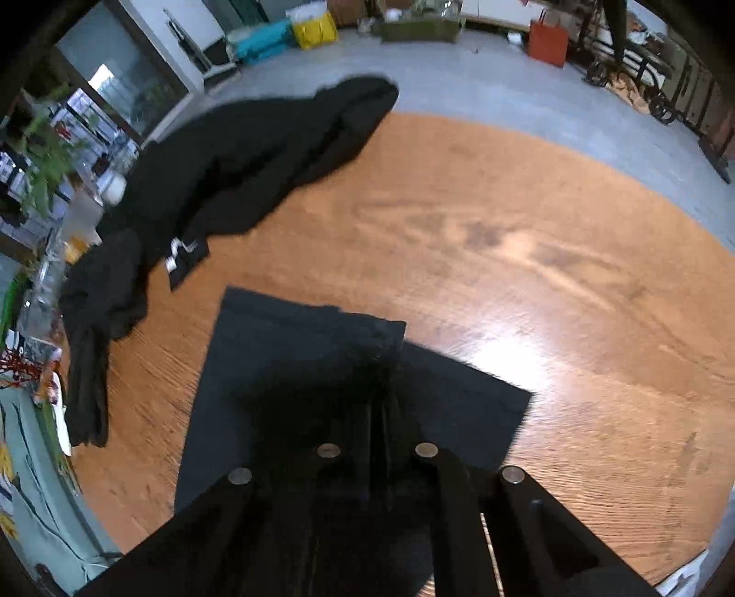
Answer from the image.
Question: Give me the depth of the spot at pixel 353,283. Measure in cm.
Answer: 22.9 centimeters.

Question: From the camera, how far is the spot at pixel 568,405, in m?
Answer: 0.171 meters.

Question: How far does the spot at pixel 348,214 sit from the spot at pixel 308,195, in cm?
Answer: 5.3 centimeters.

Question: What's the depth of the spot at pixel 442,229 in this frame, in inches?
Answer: 9.0 inches.

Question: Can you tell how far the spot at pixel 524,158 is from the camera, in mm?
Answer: 237 millimeters.

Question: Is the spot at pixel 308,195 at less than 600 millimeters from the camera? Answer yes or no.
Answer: Yes.

